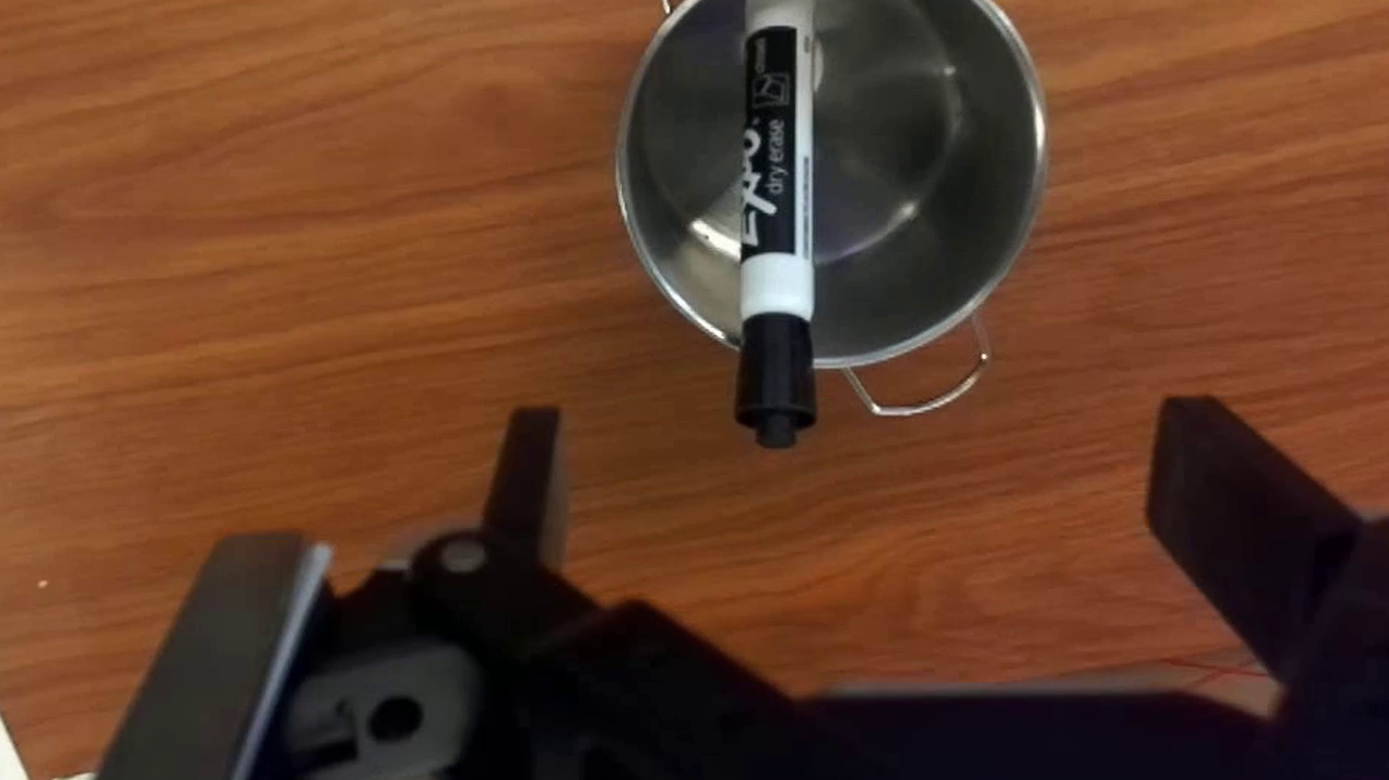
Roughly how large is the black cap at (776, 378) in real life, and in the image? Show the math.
True size: about 2.9 cm
Opposite edges: (776, 313), (776, 447)
Size in the image = 447 - 313 = 134 px
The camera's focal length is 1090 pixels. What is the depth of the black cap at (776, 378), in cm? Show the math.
Distance from the camera = focal length * true size / size in the image = 1090 * 2.9 / 134 = 23.6 cm
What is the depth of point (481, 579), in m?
0.110
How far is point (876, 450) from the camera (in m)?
0.345
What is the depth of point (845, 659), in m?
0.373
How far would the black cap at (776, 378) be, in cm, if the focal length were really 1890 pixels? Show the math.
Distance from the camera = focal length * true size / size in the image = 1890 * 2.9 / 134 = 40.9 cm
